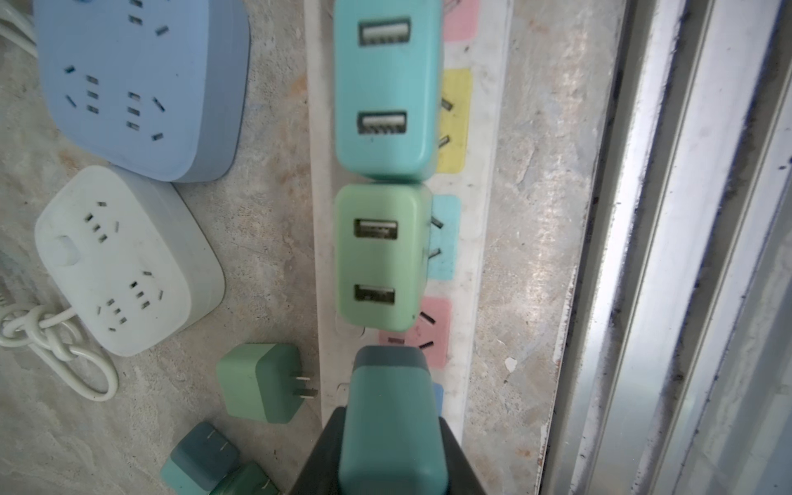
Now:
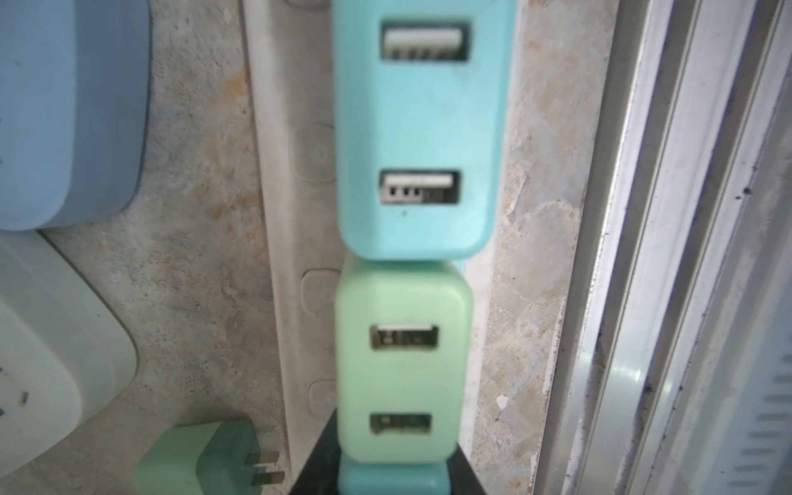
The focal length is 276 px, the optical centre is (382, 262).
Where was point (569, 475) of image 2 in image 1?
[584, 456]
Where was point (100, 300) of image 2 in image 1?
[206, 241]
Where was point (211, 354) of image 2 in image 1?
[273, 288]
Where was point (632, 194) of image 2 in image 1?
[648, 164]
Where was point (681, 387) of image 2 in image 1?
[716, 377]
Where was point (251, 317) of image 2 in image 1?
[302, 262]
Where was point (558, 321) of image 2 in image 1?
[569, 289]
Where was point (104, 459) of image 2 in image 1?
[199, 362]
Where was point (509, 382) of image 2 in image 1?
[518, 346]
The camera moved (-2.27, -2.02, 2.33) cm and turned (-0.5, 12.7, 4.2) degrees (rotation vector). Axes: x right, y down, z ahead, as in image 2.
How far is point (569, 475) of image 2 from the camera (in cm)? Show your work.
Same point in image 1: (584, 456)
Lens distortion: small, but non-square pixels can throw off triangulation
Depth: about 16.0 cm
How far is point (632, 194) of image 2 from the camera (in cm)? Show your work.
Same point in image 1: (648, 164)
Lens distortion: small
With the camera's turn undone = (648, 164) rotated by (0.5, -12.7, -4.2) degrees = (544, 163)
Parallax in x = 544 - 632 = -88 px
Pixels from centre = 544 - 382 = 162 px
Depth = (focal length * move right - pixels from centre * move ahead) / parallax = (276 * (-2.27) - 162 * 2.33) / (-88) = (-626.52 - 377.46) / (-88) = -1003.98 / (-88) = 11.4 cm
